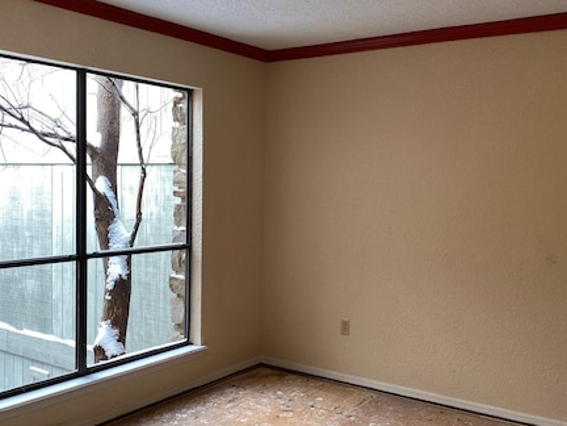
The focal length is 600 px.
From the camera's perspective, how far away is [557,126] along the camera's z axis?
11.3ft

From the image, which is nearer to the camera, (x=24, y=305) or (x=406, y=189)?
(x=24, y=305)

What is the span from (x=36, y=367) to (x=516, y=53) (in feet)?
10.6

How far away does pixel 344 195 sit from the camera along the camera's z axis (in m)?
4.23

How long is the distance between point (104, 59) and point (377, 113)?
70.2 inches

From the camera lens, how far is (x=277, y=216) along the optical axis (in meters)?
4.55

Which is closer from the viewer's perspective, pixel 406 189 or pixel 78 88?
pixel 78 88

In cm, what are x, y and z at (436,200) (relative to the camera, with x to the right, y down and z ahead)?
(97, -8, 385)

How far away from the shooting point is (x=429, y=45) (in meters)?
3.84

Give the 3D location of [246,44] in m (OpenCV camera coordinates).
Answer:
(-0.27, -1.19, 4.29)

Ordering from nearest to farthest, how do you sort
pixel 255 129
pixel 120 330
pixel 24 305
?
pixel 24 305
pixel 120 330
pixel 255 129

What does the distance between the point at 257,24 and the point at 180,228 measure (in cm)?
142

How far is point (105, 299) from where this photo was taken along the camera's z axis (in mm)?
3606

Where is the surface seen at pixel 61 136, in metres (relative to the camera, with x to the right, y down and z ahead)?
(-1.22, -0.42, 3.31)

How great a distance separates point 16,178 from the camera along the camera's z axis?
10.3 feet

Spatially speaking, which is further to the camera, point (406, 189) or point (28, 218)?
point (406, 189)

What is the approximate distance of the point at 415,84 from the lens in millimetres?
3906

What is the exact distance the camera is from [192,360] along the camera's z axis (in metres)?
4.02

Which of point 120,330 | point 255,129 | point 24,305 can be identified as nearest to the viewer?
point 24,305

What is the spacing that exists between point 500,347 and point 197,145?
7.54ft

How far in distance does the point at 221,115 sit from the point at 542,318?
7.92 feet

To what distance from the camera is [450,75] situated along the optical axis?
377 cm

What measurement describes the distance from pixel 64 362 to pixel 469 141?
2.71 metres
